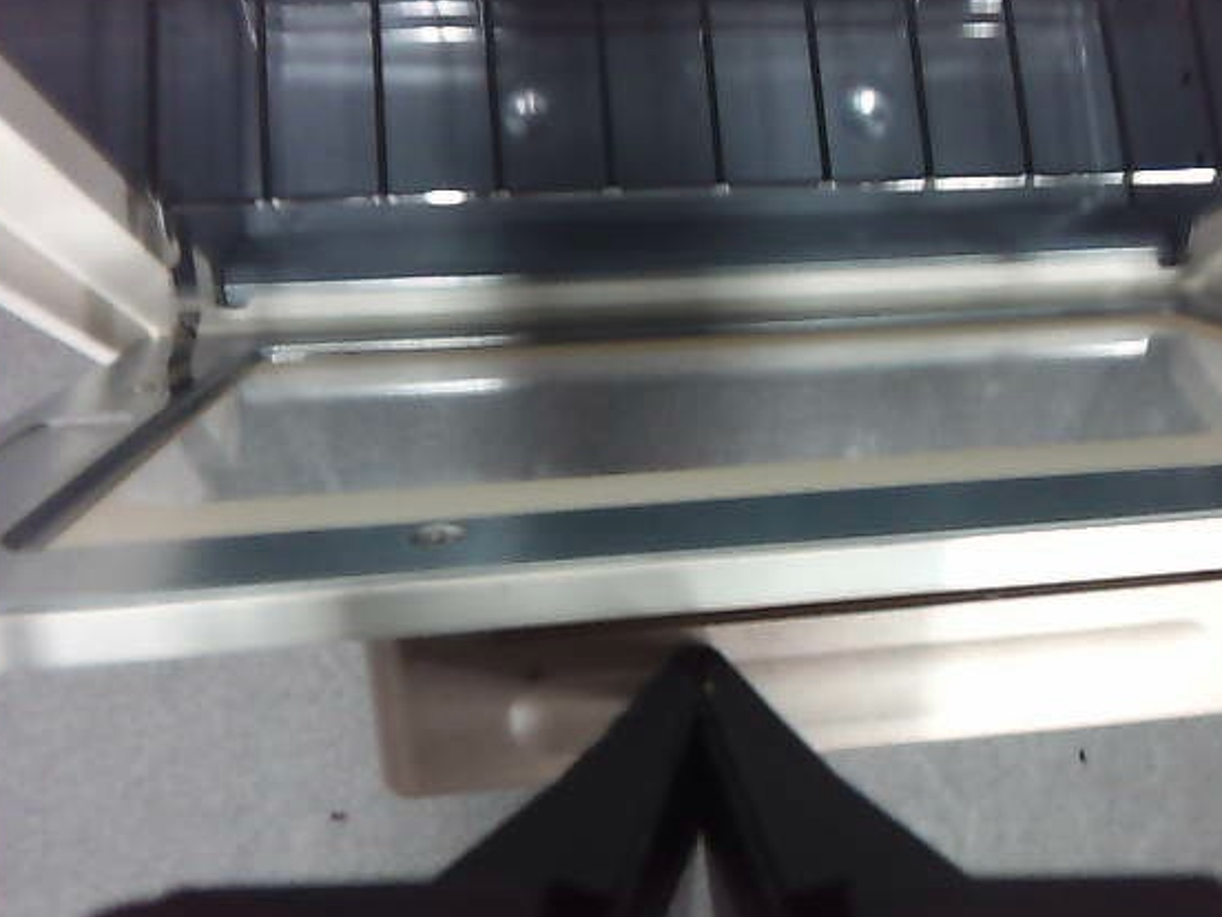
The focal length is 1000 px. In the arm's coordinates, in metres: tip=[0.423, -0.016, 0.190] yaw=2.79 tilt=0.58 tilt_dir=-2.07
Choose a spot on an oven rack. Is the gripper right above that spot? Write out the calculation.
Oven rack: pixel (702, 80)
Going straight down, the gripper lands at: (652, 715)
Gap right in the picture ≈ 0.013 m
Gap up in the picture ≈ 0.163 m
Picture right, in the arm's axes = (cos(yaw), sin(yaw)) = (cos(2.79), sin(2.79)) = (-0.939, 0.344)
Picture up, in the arm's axes = (-sin(yaw), cos(yaw)) = (-0.344, -0.939)
Move = gap right × picture right + gap up × picture up = 0.013 × (-0.939, 0.344) + 0.163 × (-0.344, -0.939) = (-0.068, -0.149) m
Goal = tip + move = (0.423, -0.016) + (-0.068, -0.149) = (0.355, -0.165) m
Length of the move = √((-0.068)² + (-0.149)²) = 0.164 m
Lined up (within 0.02 m)? 0.164 ≥ 0.02, so no
